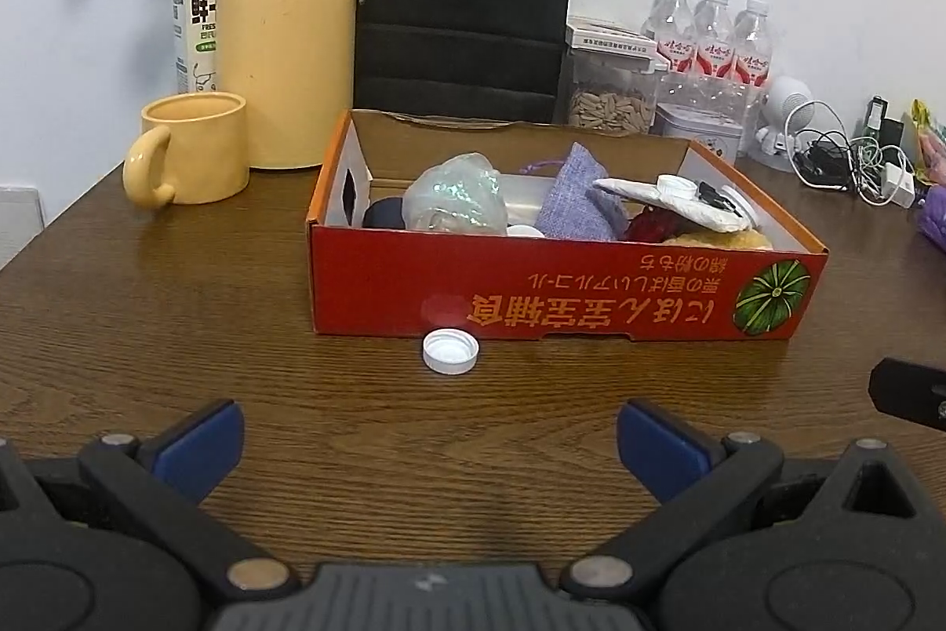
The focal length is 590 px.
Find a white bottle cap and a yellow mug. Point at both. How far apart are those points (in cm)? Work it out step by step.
White bottle cap: at (450, 352), depth ~ 31.4 cm
Yellow mug: at (189, 154), depth ~ 45.0 cm
Offset across the image ~ 25.0 cm
Depth offset = 45.0 - 31.4 = 13.6 cm
Total distance = sqrt(offset across the image**2 + depth offset**2) = sqrt(25.0**2 + 13.6**2) = 28.5 cm
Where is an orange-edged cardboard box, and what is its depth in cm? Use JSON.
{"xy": [372, 282], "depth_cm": 31.2}
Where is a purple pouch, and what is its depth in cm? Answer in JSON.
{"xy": [576, 211], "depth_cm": 41.3}
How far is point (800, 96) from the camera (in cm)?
68.1
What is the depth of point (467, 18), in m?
0.62
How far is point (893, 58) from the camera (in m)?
0.70
